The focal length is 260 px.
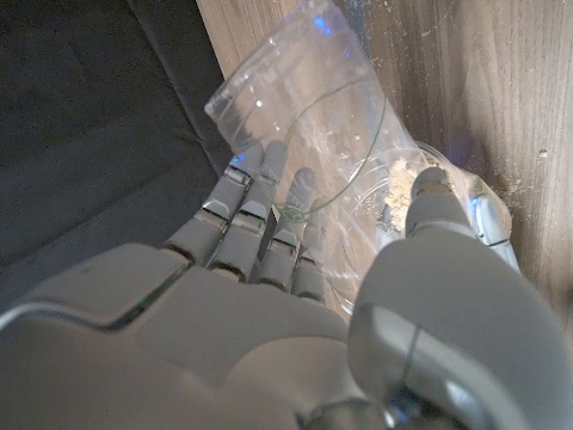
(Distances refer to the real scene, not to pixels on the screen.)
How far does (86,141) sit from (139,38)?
152mm

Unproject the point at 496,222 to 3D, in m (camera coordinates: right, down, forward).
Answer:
(0.135, 0.005, 0.162)

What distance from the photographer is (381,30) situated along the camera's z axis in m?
0.25

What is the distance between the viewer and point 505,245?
162mm

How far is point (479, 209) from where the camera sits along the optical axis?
0.16 m

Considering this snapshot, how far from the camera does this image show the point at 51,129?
1.119 ft

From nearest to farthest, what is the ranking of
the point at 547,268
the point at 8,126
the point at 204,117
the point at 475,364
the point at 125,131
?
the point at 475,364, the point at 547,268, the point at 8,126, the point at 125,131, the point at 204,117

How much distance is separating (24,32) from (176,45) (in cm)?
16.7

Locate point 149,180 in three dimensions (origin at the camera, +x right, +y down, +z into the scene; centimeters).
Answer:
(-20.1, -4.6, 40.9)

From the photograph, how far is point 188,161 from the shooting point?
44.0 cm

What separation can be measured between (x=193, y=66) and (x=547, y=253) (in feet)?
1.66

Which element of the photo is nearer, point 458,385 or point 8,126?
point 458,385

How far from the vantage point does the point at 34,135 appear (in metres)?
0.33

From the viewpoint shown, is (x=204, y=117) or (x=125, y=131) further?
(x=204, y=117)

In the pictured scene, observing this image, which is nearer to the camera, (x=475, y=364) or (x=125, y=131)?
(x=475, y=364)

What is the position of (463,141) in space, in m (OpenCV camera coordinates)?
(0.166, -0.063, 0.241)

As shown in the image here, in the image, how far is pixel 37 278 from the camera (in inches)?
13.36

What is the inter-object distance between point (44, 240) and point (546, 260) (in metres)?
0.55

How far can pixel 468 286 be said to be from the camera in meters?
0.05

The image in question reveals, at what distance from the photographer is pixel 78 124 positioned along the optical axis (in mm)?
356

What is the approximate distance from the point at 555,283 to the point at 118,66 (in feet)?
1.84

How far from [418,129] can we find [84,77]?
0.41m

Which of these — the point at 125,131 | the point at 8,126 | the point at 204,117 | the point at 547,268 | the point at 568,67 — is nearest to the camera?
the point at 568,67
